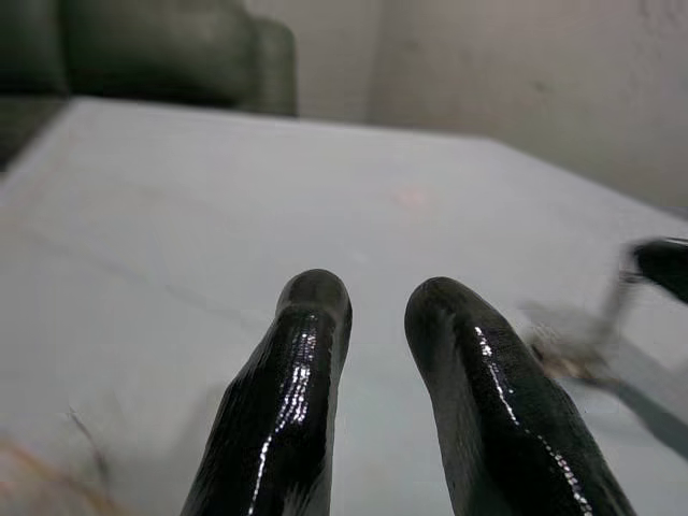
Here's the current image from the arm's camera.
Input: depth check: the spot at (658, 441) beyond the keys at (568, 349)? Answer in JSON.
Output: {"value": false}
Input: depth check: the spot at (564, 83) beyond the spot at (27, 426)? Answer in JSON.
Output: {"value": true}
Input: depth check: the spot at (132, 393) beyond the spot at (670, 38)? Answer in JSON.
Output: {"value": false}
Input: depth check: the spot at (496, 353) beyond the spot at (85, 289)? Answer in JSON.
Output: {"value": false}
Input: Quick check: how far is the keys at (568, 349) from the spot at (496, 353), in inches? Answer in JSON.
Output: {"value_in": 9.3}
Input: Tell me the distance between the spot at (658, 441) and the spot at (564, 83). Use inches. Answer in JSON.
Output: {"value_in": 34.3}
